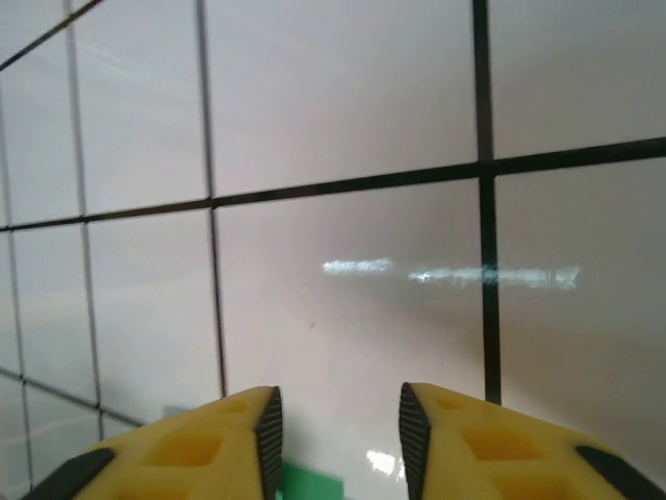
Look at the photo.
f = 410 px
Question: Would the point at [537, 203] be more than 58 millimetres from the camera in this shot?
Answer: yes

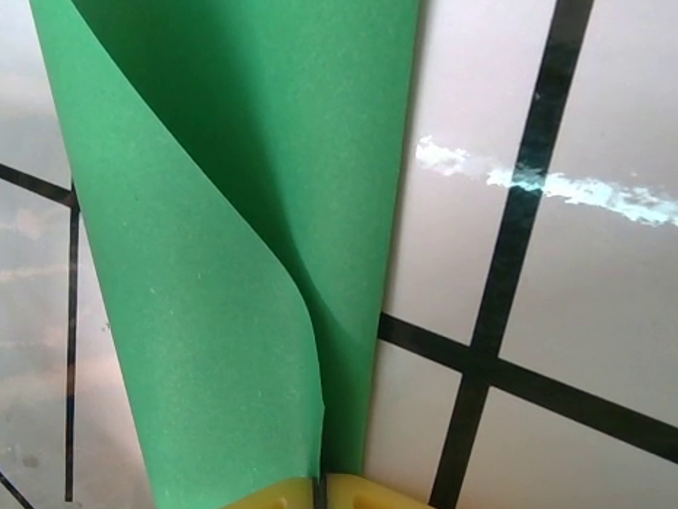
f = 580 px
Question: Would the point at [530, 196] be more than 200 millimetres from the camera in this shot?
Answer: no

